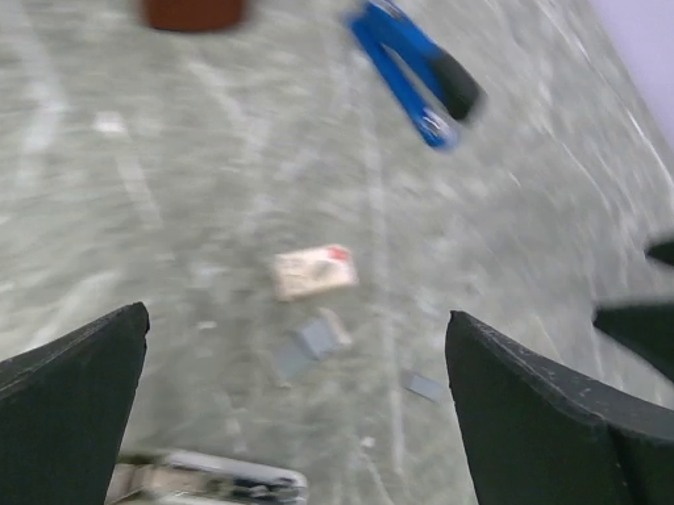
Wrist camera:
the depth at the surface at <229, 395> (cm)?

34.3

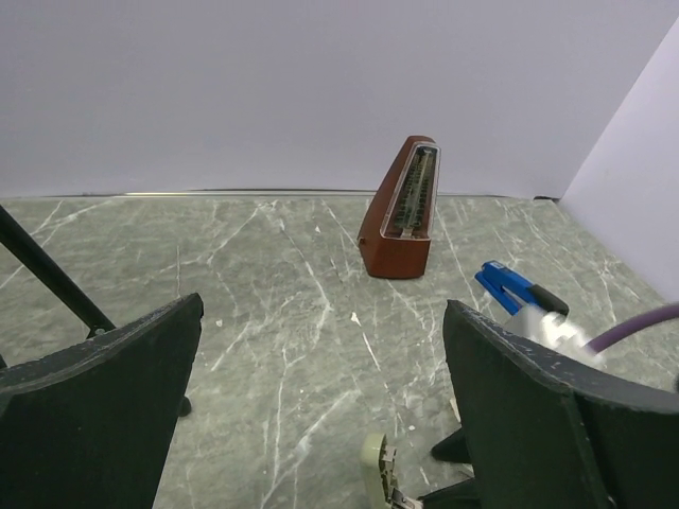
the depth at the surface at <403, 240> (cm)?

60.3

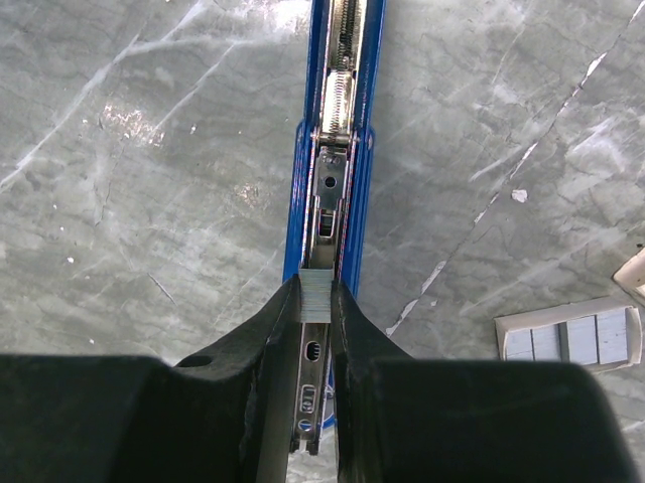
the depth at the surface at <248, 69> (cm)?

16.0

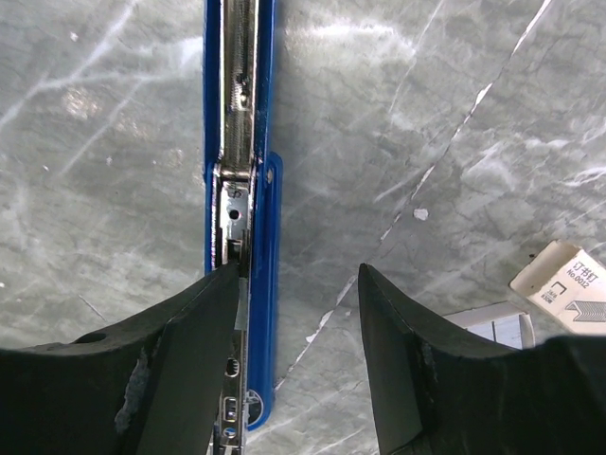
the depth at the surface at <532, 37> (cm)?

14.9

